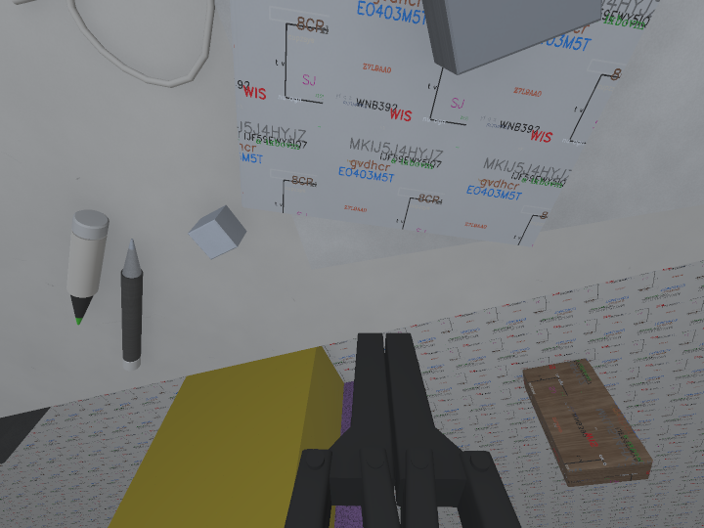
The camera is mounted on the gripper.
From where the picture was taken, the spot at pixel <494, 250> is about twenty-two centimetres away.
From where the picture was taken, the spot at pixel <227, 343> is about twenty-eight centimetres away.
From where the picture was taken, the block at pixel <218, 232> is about twenty centimetres away.
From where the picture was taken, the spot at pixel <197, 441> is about one hundred eighteen centimetres away.
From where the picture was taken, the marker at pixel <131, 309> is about twenty-five centimetres away.
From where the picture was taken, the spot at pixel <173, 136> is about nineteen centimetres away.
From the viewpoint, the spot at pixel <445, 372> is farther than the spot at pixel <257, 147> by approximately one hundred thirty-one centimetres.
